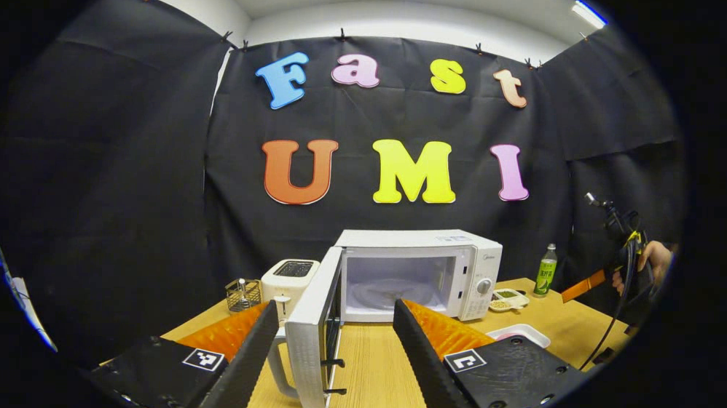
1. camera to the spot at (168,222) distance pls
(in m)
0.616m.
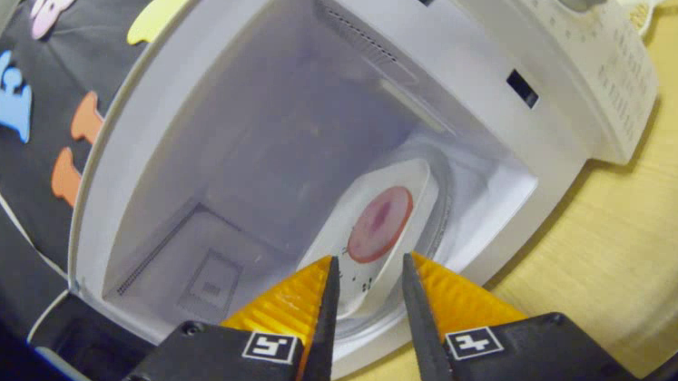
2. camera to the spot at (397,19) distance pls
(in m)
0.103m.
